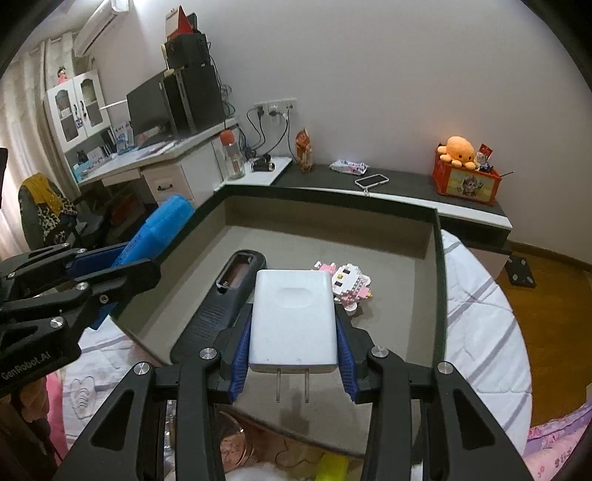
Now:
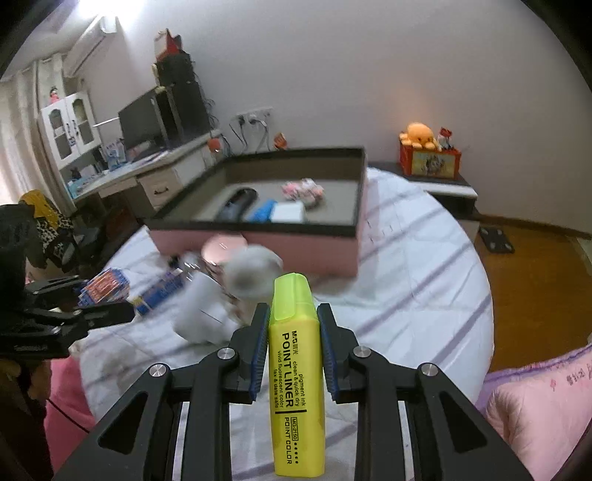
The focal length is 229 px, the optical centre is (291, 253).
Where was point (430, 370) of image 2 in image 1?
on the gripper
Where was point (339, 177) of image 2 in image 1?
[390, 244]
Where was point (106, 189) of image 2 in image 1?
[109, 178]
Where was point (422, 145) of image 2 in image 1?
[462, 163]
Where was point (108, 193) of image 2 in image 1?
[111, 182]
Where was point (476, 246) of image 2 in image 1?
[499, 276]
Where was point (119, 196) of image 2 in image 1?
[124, 184]
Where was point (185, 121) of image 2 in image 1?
[196, 109]
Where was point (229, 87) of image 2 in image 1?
[248, 73]
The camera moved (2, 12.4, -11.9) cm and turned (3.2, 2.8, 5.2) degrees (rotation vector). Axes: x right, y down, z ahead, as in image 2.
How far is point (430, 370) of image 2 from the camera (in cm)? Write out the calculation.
Match in image 1: it moves with the camera, so can't triangulate
Depth ≈ 6.2 cm
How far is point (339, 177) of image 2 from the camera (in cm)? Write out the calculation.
Match in image 1: (390, 244)
Lens distortion: too large to triangulate
Depth ≈ 37.1 cm
